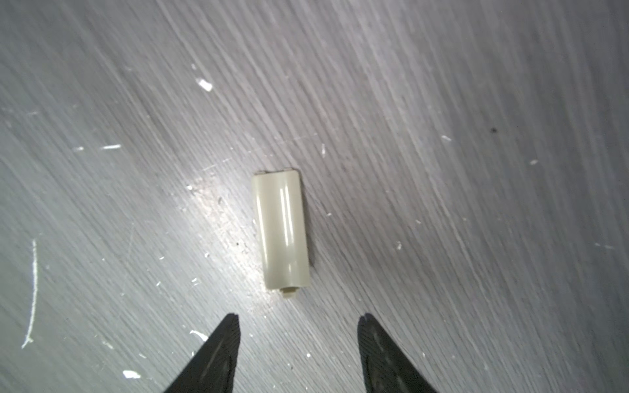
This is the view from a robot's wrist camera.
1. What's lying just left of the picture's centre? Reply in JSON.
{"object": "small, glossy beige elongated piece with a little tip at its lower end"}
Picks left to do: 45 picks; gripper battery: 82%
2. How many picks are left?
45 picks
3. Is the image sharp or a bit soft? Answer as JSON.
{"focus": "a bit soft"}
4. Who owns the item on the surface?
Can't tell from the photo.
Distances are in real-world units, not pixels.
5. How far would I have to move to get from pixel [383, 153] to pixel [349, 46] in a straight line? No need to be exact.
~0.05m.
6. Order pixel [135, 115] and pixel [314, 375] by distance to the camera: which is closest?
Pixel [135, 115].
